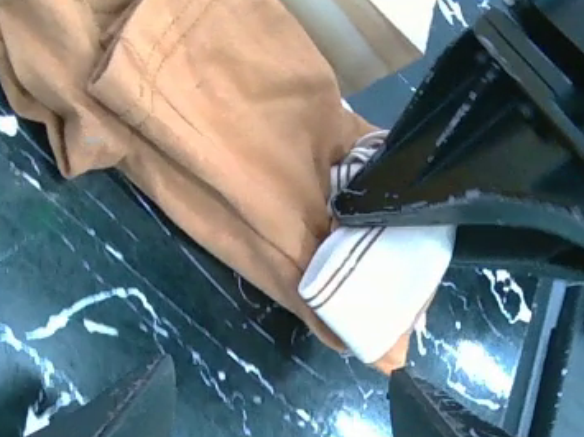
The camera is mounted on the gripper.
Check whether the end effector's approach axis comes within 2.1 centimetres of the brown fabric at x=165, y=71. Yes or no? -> no
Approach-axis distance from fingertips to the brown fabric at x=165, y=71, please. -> 9.1 centimetres
